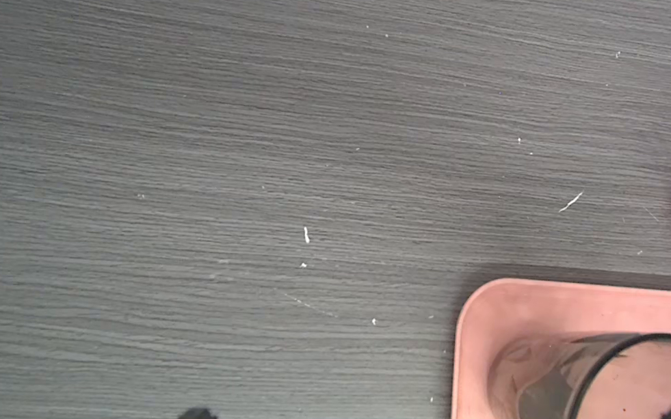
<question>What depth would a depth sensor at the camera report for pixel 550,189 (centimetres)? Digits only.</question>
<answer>30.6</answer>
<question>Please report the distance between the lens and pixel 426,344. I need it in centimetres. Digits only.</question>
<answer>29.4</answer>
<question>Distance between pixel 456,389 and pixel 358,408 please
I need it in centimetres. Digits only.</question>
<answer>6.1</answer>
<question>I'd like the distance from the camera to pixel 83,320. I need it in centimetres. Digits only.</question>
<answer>30.6</answer>
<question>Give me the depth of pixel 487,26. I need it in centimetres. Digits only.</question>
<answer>32.7</answer>
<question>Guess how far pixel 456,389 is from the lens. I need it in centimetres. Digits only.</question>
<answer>28.3</answer>
